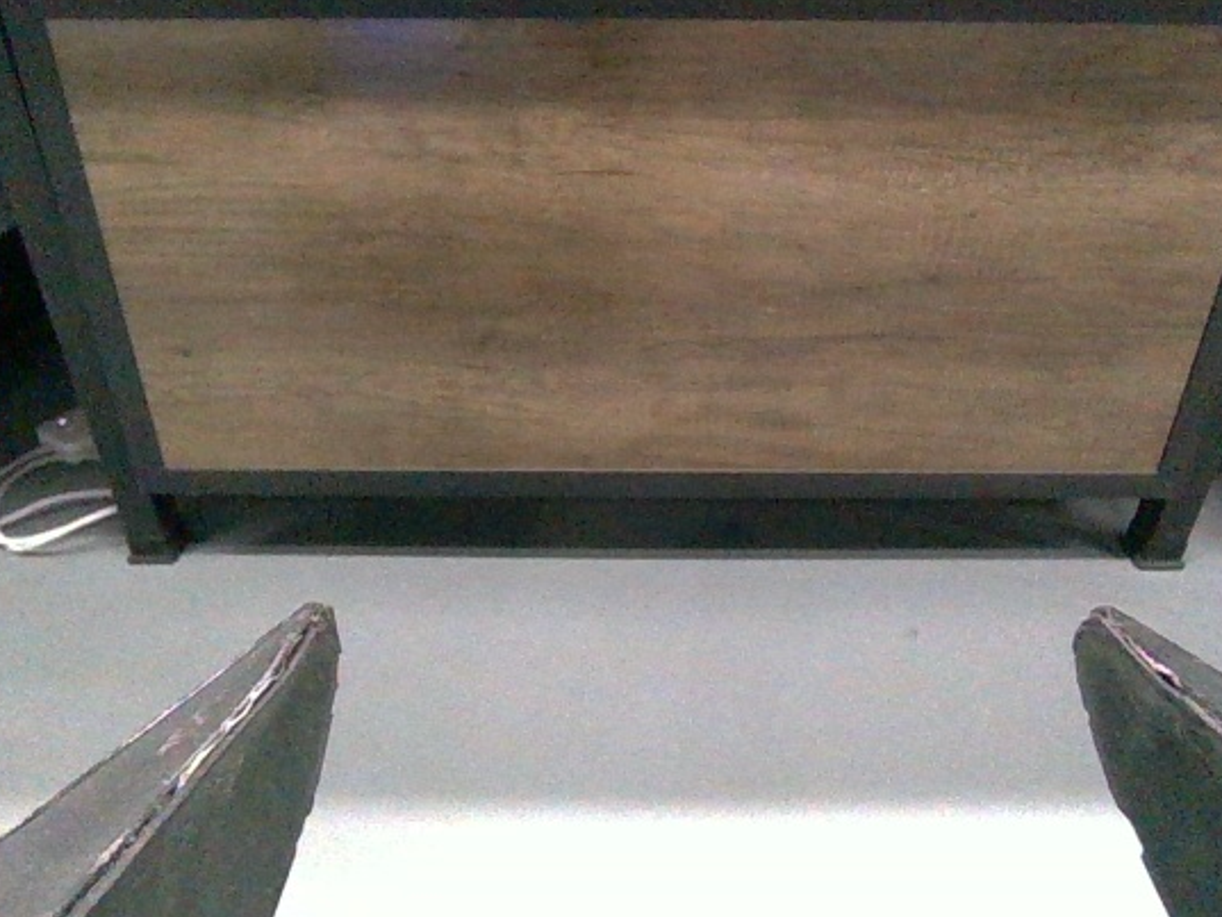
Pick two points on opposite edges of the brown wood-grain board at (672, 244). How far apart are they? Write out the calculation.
Real size ≈ 38.0 cm
Opposite edges: (671, 470), (673, 22)
Size in pixels = √((673 − 671)² + (470 − 22)²) = 448 px
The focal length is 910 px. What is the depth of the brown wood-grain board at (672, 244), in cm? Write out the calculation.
Depth = focal length × real size ÷ size in pixels = 910 × 38.0 ÷ 448 = 77.2 cm
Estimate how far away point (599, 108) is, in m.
0.668
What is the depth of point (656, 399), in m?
0.801
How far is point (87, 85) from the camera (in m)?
0.663
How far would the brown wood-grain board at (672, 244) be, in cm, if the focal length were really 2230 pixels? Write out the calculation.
Depth = focal length × real size ÷ size in pixels = 2230 × 38.0 ÷ 448 = 189.2 cm
